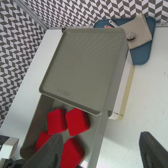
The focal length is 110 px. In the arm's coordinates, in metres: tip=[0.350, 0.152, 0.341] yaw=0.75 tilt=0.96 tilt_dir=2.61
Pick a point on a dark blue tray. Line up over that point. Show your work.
Dark blue tray: at (141, 51)
Going straight down, the gripper lands at: (131, 131)
Offset right in the picture ≈ 0.076 m
Offset up in the picture ≈ 0.271 m
Picture right, in the arm's axes = (cos(yaw), sin(yaw)) = (cos(0.75), sin(0.75)) = (0.732, 0.682)
Picture up, in the arm's axes = (-sin(yaw), cos(yaw)) = (-0.682, 0.732)
Move = offset right × picture right + offset up × picture up = 0.076 × (0.732, 0.682) + 0.271 × (-0.682, 0.732) = (-0.129, 0.250) m
Goal = tip + move = (0.350, 0.152) + (-0.129, 0.250) = (0.221, 0.402) m
Length of the move = √((-0.129)² + 0.250²) = 0.281 m
Lined up already (within 0.02 m)? 0.281 ≥ 0.02, so no
